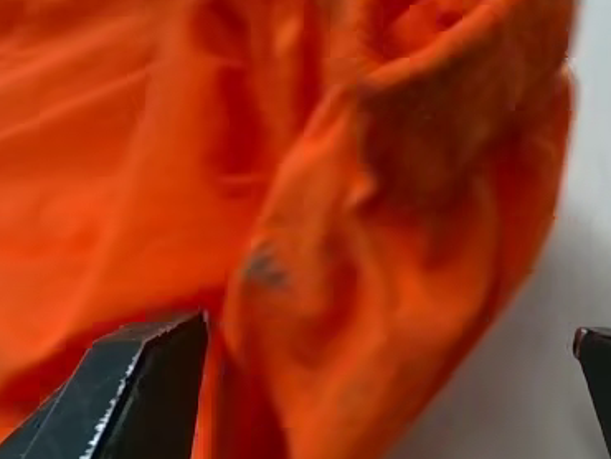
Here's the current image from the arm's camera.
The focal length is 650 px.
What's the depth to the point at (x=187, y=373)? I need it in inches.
3.4in from the camera.
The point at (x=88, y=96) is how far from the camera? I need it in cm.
20.9cm or so.
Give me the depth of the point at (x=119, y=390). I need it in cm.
It's about 6.8cm away.
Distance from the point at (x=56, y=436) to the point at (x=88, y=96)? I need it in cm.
~16.4cm
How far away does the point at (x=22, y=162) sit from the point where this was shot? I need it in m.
0.198m or so.
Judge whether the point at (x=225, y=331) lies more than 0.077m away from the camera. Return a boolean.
True
